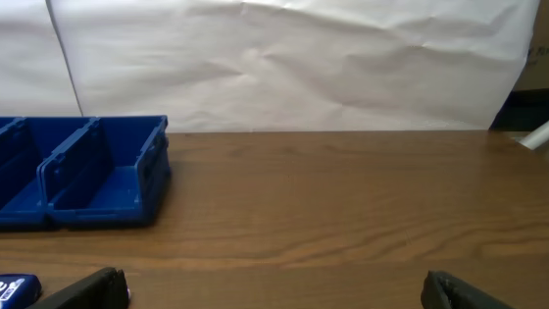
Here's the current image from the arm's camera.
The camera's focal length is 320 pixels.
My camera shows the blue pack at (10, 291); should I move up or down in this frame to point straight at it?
Needs to go down.
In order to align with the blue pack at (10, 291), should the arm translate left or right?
It's left for the blue pack at (10, 291).
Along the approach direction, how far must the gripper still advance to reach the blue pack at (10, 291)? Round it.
Looks like 11 centimeters.
